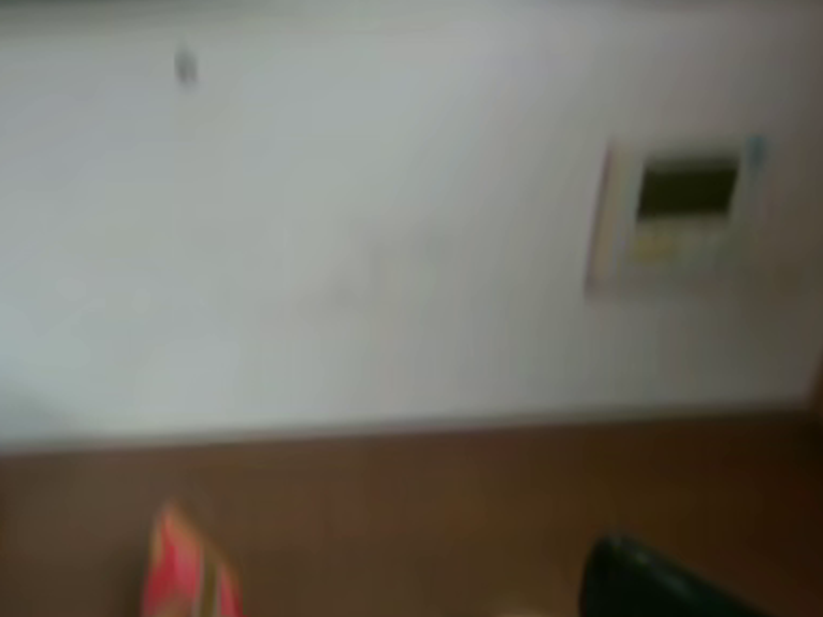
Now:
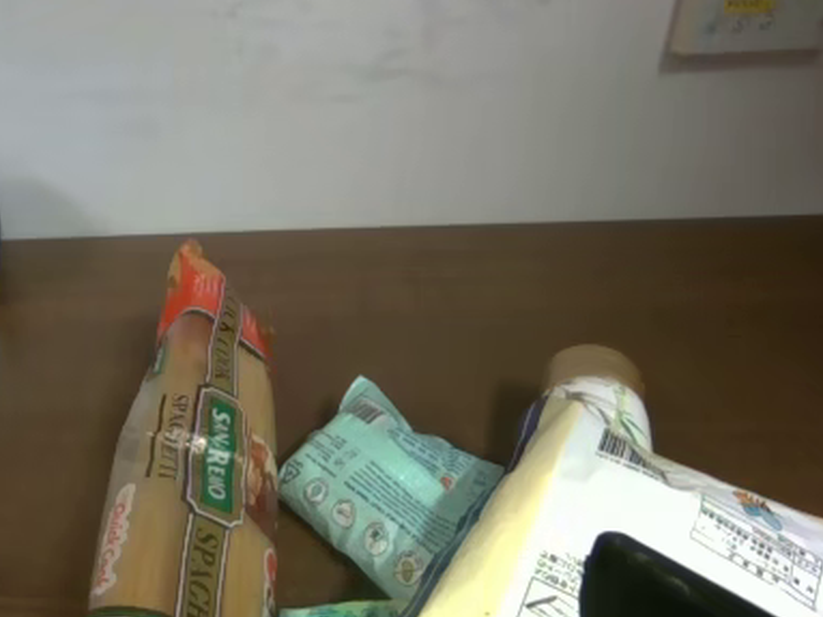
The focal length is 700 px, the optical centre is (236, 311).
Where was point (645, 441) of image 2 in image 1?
out of view
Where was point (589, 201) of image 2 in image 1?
[531, 398]
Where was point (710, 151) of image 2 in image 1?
[634, 355]
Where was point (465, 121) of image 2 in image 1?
[415, 337]
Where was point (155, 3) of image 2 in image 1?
[131, 248]
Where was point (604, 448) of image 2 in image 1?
out of view
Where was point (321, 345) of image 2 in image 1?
[291, 582]
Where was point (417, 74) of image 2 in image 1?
[370, 300]
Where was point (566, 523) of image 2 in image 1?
out of view
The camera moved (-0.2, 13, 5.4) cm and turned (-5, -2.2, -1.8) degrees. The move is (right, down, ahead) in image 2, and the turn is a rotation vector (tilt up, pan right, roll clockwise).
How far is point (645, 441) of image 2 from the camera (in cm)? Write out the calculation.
Same point in image 1: out of view, so can't triangulate
Estimated depth ≈ 29.5 cm
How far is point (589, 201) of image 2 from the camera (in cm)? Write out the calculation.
Same point in image 1: (531, 398)
Lens distortion: small
With the camera's turn undone = (531, 398) rotated by (5, 2.2, 1.8) degrees = (559, 347)
Shift in y = 347 - 201 = 146 px
Pixels from centre = 347 - 311 = 36 px
Depth = (focal length · move down - pixels from centre · move ahead) / shift = (700 · 13 - 36 · 5.4) / 146 = (9100 - 194.4) / 146 = 8905.6 / 146 = 61.0 cm
